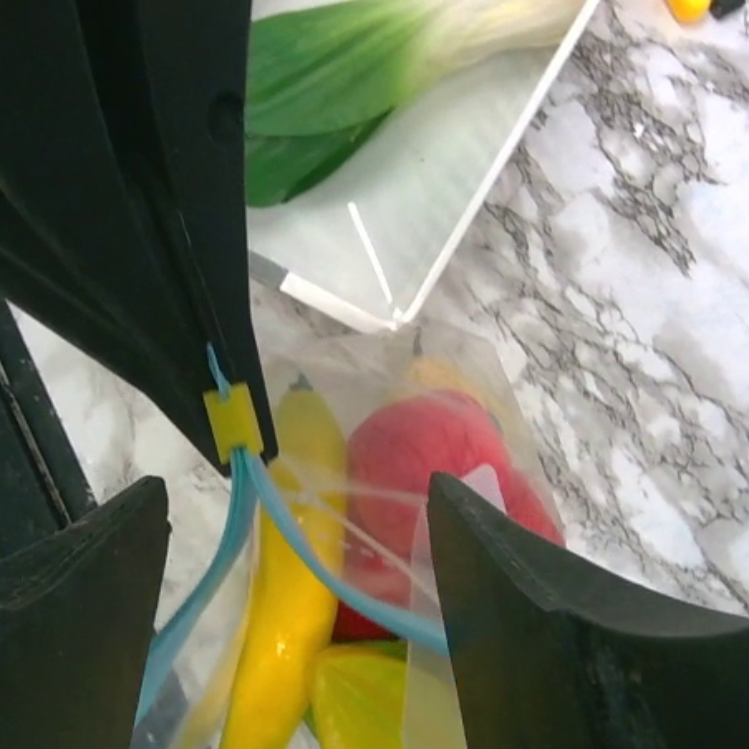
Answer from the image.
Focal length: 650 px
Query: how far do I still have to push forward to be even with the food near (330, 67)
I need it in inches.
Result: 11.2
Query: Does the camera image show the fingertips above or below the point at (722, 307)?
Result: below
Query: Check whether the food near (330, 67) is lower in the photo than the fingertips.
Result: no
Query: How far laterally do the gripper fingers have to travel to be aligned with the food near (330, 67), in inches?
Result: right: 0.5
